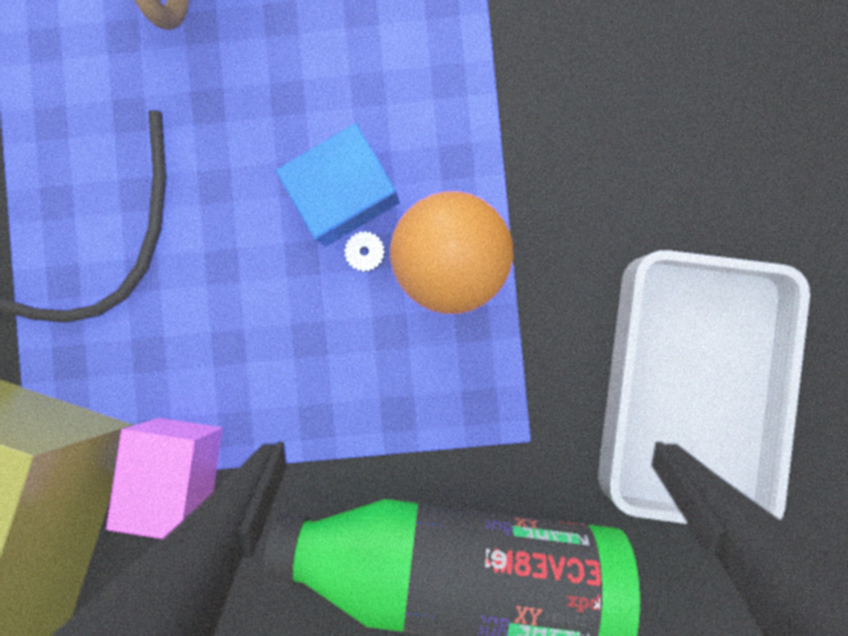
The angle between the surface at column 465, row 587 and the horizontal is 10 degrees.
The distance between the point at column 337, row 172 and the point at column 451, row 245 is 7 cm.
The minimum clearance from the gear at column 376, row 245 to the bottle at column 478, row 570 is 11 cm.
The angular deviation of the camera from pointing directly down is 2 degrees.
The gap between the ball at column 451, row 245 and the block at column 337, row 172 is 1 cm.
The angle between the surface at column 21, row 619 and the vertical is 0 degrees.
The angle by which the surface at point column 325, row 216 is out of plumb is 90 degrees.
